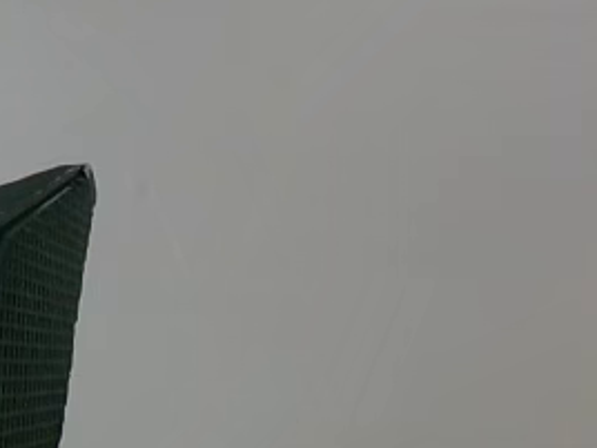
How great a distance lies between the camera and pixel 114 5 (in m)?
0.313

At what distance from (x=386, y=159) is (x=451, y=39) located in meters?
0.055

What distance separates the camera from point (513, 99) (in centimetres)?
28.5

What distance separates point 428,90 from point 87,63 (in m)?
0.118

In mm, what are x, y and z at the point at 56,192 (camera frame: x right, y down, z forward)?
(-25, -3, 90)

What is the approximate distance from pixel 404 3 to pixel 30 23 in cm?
13.6

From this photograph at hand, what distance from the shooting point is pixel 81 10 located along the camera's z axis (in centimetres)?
31.3

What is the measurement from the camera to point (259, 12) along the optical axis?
30.8 cm

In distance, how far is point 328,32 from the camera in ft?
0.992

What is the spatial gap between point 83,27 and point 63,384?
23.9cm

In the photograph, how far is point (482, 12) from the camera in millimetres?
303

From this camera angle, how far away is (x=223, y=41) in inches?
11.91

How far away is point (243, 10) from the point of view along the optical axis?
1.014 ft

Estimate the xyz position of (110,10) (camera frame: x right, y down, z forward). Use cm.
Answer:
(-6.9, -7.8, 31.2)

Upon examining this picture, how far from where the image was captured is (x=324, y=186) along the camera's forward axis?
0.893 ft

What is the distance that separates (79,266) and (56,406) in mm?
17

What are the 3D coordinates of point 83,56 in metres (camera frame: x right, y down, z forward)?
(-0.075, -0.059, 0.302)
